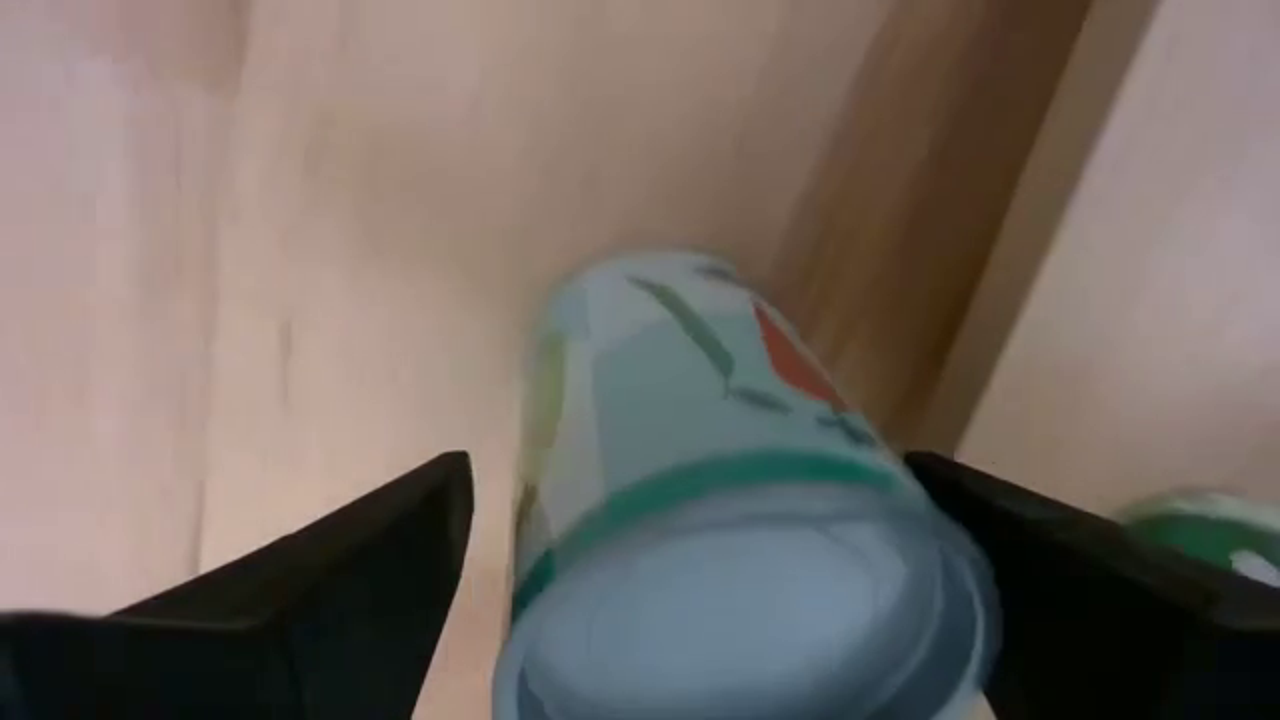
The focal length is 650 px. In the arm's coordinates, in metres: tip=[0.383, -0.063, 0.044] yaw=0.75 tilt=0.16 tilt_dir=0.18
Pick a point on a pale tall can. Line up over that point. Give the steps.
Pale tall can: at (701, 501)
Spot straight below the gripper: (698, 475)
Offset right in the image ≈ -0.007 m
Offset up in the image ≈ 0.016 m, after correcting for the viewing angle (in raw pixels, the point is below the landing spot)
Image right, in the arm's axes = (cos(yaw), sin(yaw)) = (cos(0.75), sin(0.75)) = (0.732, 0.682)
Image up, in the arm's axes = (-sin(yaw), cos(yaw)) = (-0.682, 0.732)
Move = offset right × image right + offset up × image up = -0.007 × (0.732, 0.682) + 0.016 × (-0.682, 0.732) = (-0.016, 0.007) m
Target = tip + move = (0.383, -0.063) + (-0.016, 0.007) = (0.367, -0.056) m
Length of the move = √((-0.016)² + 0.007²) = 0.017 m
Lined up to begin with (within 0.02 m)? 0.017 < 0.02, so yes
